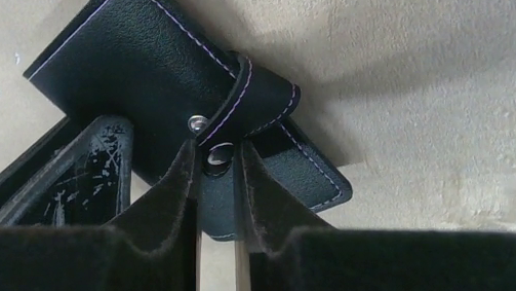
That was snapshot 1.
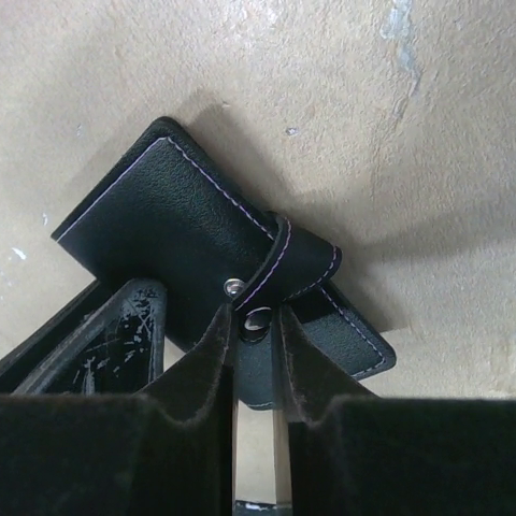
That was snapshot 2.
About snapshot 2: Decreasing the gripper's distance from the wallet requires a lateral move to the left.
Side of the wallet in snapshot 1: left.
